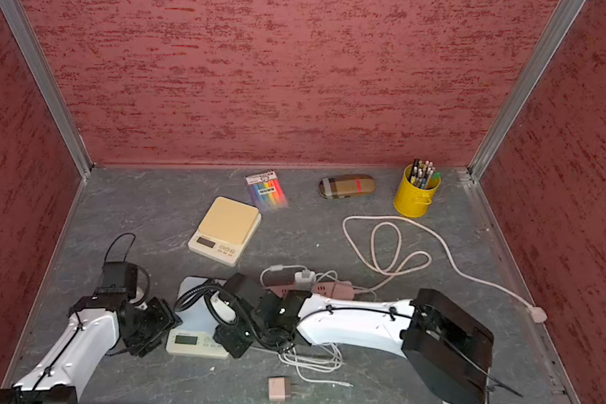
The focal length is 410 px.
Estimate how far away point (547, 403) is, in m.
0.825
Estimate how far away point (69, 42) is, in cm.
96.3
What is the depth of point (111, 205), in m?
1.137
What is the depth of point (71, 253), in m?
1.041
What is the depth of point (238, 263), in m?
1.022
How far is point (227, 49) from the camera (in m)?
0.968
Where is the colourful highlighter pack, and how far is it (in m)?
(266, 193), 1.156 m
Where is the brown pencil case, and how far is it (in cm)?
(339, 185), 116.1 cm
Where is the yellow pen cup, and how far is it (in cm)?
(418, 184), 102.3 cm
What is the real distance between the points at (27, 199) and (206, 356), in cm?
56.4
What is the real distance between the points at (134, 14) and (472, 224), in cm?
100.0
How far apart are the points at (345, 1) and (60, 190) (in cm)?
87.4
